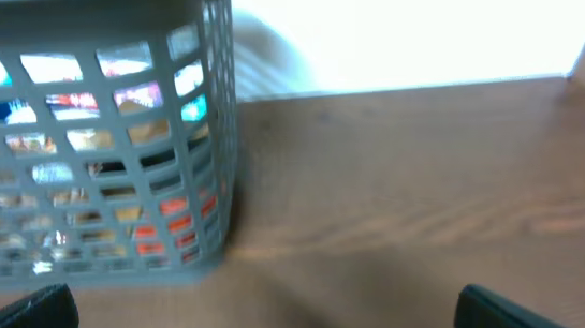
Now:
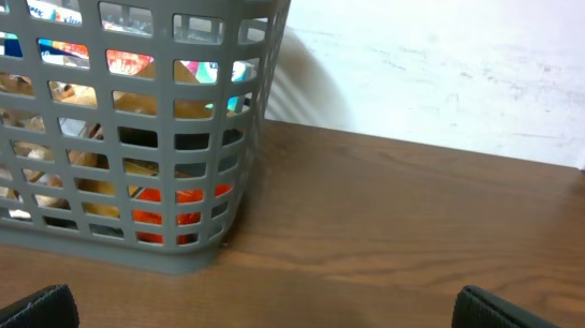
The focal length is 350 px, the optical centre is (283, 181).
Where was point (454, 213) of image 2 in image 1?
[439, 157]
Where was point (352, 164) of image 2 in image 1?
[335, 129]
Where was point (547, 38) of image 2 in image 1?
out of view
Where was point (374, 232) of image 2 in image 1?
[363, 196]
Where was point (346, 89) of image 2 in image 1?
[314, 52]
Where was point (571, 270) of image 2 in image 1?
[555, 190]
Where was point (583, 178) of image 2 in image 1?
[568, 86]
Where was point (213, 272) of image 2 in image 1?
[223, 273]
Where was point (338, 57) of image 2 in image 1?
[299, 22]
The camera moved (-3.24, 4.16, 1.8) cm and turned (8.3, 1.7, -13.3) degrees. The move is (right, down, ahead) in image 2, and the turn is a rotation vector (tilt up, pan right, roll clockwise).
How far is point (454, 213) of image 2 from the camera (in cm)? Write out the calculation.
Match in image 1: (439, 157)
Lens distortion: small
Corrected for the turn = (439, 157) rotated by (-8.3, -1.7, 13.3) degrees = (423, 243)
Parallax in x = 423 - 454 = -31 px
Pixels from centre = 423 - 283 = 140 px
Depth = (focal length * move right - pixels from centre * move ahead) / parallax = (350 * (-3.24) - 140 * 1.8) / (-31) = (-1134 - 252) / (-31) = -1386 / (-31) = 44.7 cm
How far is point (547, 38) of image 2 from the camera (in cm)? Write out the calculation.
Match in image 1: out of view, so can't triangulate
Depth by eye ≈ 53.2 cm
